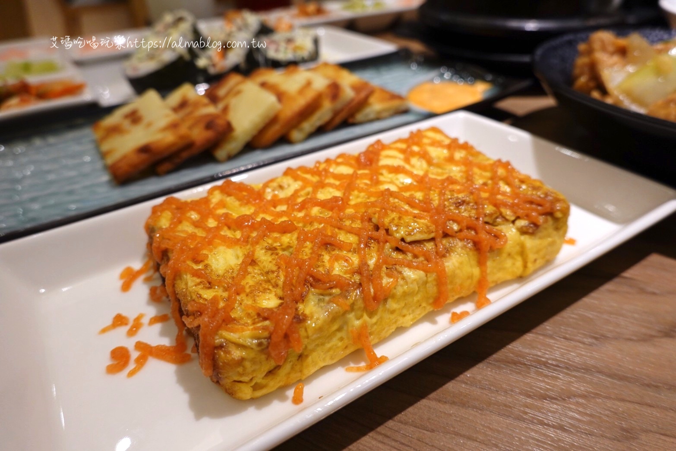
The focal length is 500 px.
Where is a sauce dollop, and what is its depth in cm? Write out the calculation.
Pixel: (446, 95)
Edges: (408, 98), (490, 88)
Span in pixels = sqrt((490 - 408)^2 + (98 - 88)^2) = 83 px
Actual span: about 5.0 cm
Depth = focal length * actual span / span in pixels = 500 * 5.0 / 83 = 30.1 cm
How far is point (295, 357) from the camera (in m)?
0.138
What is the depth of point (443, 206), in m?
0.163
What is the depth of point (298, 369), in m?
0.140
